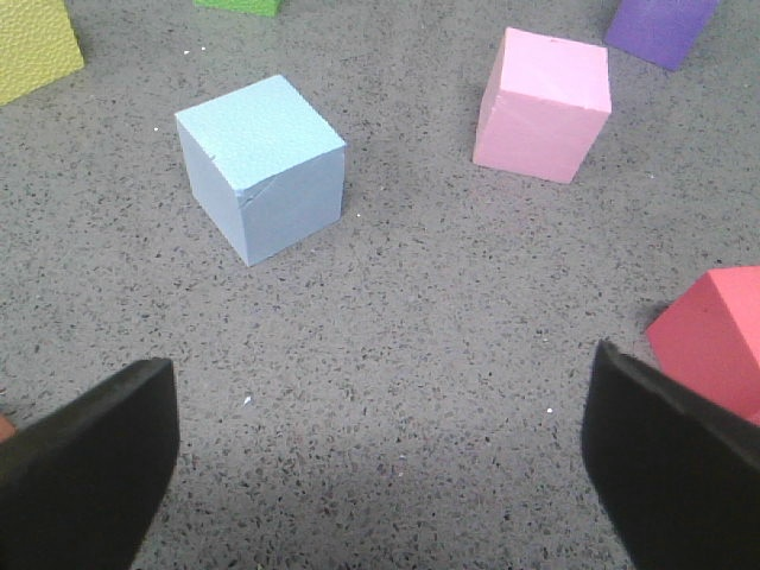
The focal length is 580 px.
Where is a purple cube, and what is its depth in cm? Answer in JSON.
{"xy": [659, 26], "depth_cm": 43.1}
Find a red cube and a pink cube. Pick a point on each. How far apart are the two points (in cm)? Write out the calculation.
Red cube: at (713, 339), depth ≈ 26.3 cm
Pink cube: at (545, 106), depth ≈ 32.3 cm
Gap in the image plane ≈ 13.3 cm
Depth gap = 32.3 − 26.3 = 6.0 cm
Distance = √(gap in the image plane² + depth gap²) = √(13.3² + 6.0²) = 14.6 cm
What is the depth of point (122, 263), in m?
0.299
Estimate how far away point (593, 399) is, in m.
0.096
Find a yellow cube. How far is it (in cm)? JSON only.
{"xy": [35, 49], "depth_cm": 34.5}
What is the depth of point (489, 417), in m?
0.274
